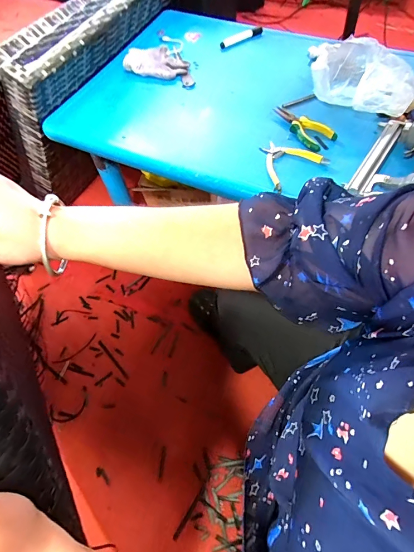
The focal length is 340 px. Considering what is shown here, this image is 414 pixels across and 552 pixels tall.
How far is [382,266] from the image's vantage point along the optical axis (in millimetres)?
246

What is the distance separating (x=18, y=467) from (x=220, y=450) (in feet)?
2.507

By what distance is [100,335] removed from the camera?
1.104m

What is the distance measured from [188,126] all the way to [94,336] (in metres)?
0.706

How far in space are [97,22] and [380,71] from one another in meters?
0.670

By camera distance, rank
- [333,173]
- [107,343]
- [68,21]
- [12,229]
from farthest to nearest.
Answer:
[107,343] → [68,21] → [333,173] → [12,229]

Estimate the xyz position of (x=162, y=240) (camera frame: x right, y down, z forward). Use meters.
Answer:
(-0.040, -0.033, 0.304)

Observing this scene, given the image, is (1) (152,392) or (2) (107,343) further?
(2) (107,343)

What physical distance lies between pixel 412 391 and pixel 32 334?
3.669 feet

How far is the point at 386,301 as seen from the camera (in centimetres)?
26.5

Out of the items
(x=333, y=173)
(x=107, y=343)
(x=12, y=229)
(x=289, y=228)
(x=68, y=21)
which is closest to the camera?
(x=12, y=229)

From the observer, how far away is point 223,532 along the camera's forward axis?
0.818 meters

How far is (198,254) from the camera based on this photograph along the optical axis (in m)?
0.313

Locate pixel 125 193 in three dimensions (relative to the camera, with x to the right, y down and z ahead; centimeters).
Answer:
(-24.9, -25.5, 103.6)

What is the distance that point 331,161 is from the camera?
2.213ft

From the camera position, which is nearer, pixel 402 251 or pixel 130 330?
pixel 402 251

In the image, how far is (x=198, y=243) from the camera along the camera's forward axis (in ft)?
1.016

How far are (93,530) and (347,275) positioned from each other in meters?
0.909

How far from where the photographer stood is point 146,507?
0.863 metres

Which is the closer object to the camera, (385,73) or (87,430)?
(385,73)

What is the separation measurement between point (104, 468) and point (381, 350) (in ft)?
2.871

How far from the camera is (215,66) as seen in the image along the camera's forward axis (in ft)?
3.006

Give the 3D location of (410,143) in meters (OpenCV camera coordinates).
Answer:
(0.404, -0.264, 0.641)
